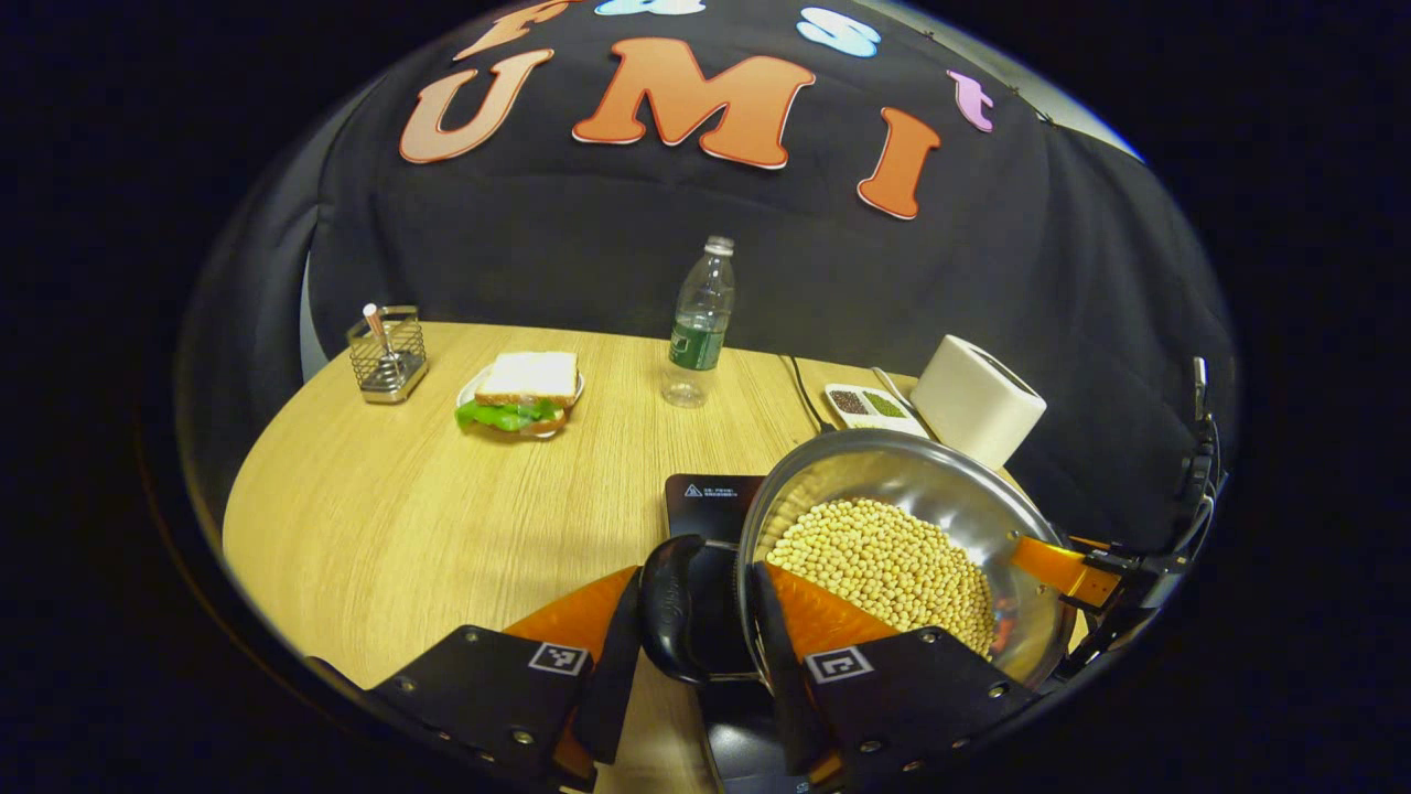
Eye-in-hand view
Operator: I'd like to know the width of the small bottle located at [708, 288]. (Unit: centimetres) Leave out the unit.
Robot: 6.0
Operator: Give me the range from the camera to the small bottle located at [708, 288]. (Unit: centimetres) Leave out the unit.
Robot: 35.3
